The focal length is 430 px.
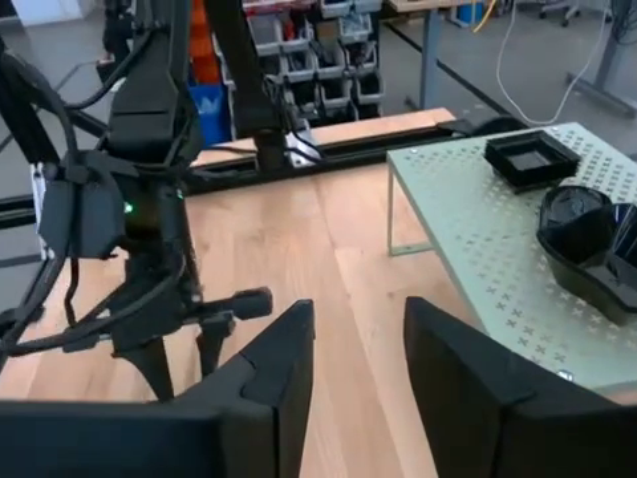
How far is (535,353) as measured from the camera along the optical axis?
0.274 metres

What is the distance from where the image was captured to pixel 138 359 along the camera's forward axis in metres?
0.366

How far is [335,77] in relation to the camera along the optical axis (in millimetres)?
2176

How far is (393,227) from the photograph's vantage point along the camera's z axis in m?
0.623

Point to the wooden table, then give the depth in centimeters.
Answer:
(285, 252), 60.4 centimeters

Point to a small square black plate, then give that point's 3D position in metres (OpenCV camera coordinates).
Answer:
[531,159], at (0.199, -0.074, 0.403)

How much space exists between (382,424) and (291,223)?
1.107ft

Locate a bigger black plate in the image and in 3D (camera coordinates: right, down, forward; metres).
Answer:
(631, 258), at (0.233, 0.014, 0.321)

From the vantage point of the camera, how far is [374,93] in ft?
7.446

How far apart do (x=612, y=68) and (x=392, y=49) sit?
167.5cm

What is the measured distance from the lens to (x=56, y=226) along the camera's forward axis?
0.292 metres

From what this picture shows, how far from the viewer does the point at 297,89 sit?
220.9cm

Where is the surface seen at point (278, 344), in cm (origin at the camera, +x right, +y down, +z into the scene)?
(-0.7, 1.9, 7.8)

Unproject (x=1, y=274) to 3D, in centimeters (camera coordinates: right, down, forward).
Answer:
(-149.2, 16.6, 197.8)

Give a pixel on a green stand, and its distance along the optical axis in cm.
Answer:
(524,286), 32.1 cm

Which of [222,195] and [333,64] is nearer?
[222,195]

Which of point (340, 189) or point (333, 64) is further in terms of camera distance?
point (333, 64)

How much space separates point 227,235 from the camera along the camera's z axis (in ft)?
2.119

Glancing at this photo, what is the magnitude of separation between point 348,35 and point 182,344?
1945mm

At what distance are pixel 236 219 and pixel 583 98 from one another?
9.293ft

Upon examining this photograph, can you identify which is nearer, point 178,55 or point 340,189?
point 178,55
